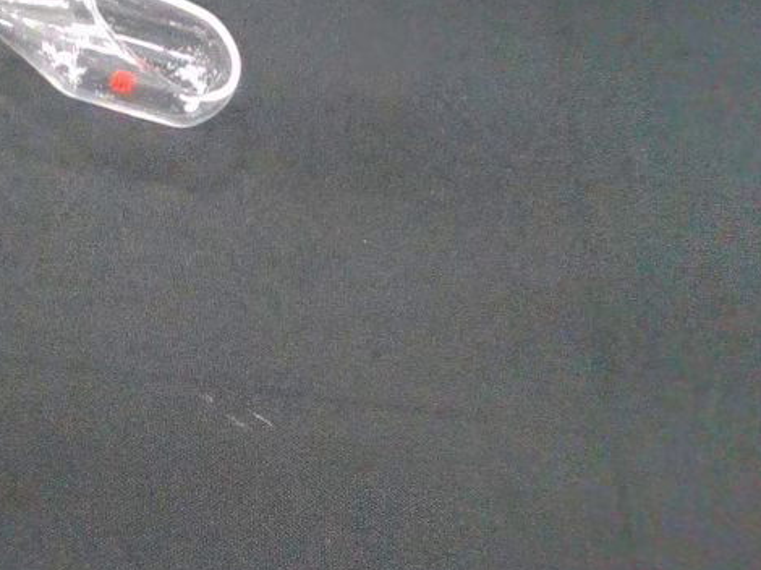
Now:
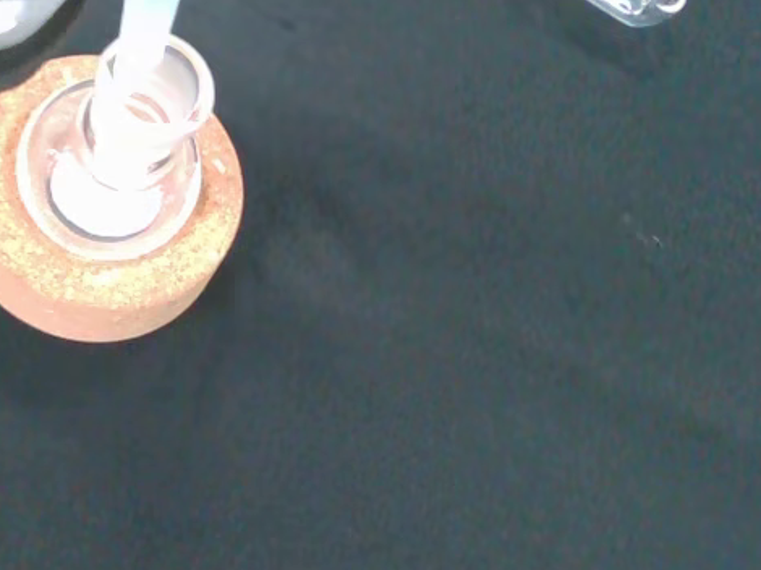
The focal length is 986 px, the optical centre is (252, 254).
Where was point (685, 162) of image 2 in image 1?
[291, 291]
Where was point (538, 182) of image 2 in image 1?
[71, 390]
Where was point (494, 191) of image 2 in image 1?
[1, 428]
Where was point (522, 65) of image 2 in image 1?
[31, 225]
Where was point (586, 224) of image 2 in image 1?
[154, 430]
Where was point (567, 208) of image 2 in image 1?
[121, 415]
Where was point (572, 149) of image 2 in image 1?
[120, 324]
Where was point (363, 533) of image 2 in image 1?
out of view
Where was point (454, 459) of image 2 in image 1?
out of view
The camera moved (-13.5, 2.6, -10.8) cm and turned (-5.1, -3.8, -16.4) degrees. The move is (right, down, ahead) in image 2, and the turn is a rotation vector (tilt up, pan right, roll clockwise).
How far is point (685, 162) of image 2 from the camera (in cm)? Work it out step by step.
In image 1: (291, 291)
Lens distortion: small
Corrected for the turn = (291, 291) rotated by (5.1, 3.8, 16.4) degrees = (356, 223)
Disparity in x = 356 - 685 = -329 px
Pixels from centre = 356 - 252 = 104 px
Depth = (focal length · move right - pixels from centre · move ahead) / disparity = (986 · (-13.5) - 104 · (-10.8)) / (-329) = (-13311 - (-1123.2)) / (-329) = -12187.8 / (-329) = 37.0 cm
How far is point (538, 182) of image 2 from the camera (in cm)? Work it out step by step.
In image 1: (71, 390)
Lens distortion: small
Corrected for the turn = (71, 390) rotated by (5.1, 3.8, 16.4) degrees = (120, 255)
Disparity in x = 120 - 538 = -418 px
Pixels from centre = 120 - 252 = -132 px
Depth = (focal length · move right - pixels from centre · move ahead) / disparity = (986 · (-13.5) - (-132) · (-10.8)) / (-418) = (-13311 - 1425.6) / (-418) = -14736.6 / (-418) = 35.3 cm
